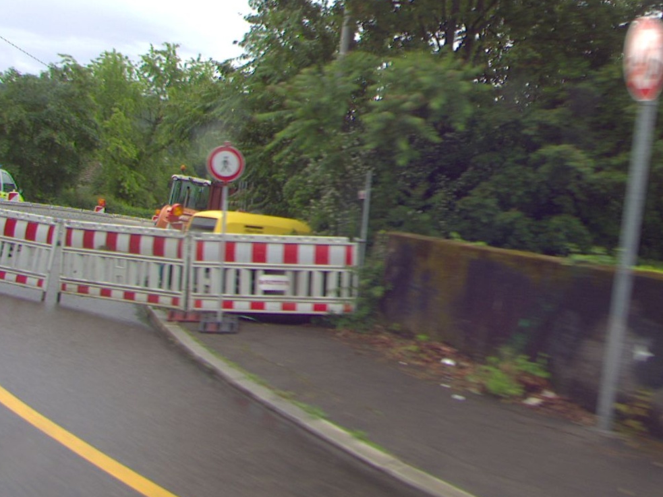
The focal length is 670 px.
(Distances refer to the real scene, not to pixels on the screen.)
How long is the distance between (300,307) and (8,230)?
4479 millimetres

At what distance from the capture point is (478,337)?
672cm

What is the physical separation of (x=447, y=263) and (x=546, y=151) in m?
2.72

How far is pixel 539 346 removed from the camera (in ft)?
19.4

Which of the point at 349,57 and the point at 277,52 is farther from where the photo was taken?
the point at 277,52

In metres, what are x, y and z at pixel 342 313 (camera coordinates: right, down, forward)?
(0.17, 0.82, 8.76)

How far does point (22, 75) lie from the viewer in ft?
128

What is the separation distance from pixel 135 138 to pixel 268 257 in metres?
48.3

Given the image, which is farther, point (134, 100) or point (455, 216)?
point (134, 100)

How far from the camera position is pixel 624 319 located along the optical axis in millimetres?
4920

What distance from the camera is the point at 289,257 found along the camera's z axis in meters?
8.81

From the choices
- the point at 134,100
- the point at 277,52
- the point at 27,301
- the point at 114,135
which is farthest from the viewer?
the point at 134,100

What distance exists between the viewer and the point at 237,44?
13006 millimetres

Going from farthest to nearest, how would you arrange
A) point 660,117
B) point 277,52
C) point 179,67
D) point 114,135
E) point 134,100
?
point 134,100 > point 179,67 > point 114,135 > point 277,52 > point 660,117

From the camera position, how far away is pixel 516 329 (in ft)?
20.4

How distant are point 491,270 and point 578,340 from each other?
132 cm

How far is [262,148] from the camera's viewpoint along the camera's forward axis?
1358 centimetres

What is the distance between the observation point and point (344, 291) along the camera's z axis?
27.7ft

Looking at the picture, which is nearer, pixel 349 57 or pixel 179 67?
pixel 349 57

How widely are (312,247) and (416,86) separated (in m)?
2.39

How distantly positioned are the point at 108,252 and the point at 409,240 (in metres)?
4.14

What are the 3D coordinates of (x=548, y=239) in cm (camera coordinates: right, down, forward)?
(309, -12, 912)

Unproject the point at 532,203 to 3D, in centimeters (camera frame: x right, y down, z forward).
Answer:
(319, -68, 1022)
